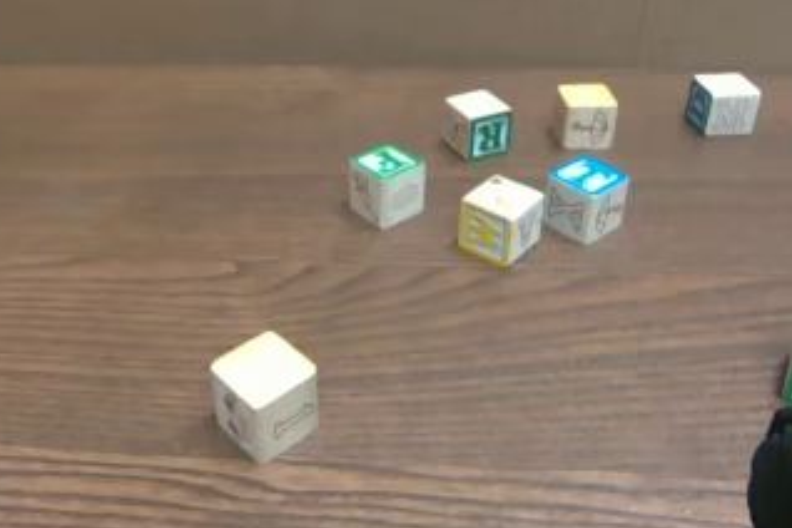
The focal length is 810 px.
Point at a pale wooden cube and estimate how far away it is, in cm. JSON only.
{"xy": [265, 377], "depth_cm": 29.7}
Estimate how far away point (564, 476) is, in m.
0.291
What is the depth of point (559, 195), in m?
0.412
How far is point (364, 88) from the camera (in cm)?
59.0
